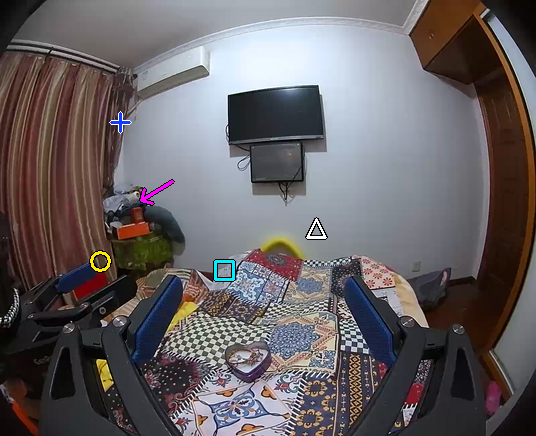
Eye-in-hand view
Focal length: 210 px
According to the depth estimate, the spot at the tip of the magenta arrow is 1.60 m from the camera.
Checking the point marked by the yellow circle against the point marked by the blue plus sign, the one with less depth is the point marked by the yellow circle.
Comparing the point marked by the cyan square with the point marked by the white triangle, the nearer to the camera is the point marked by the cyan square.
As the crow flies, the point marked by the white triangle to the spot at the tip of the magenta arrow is 1.51 m.
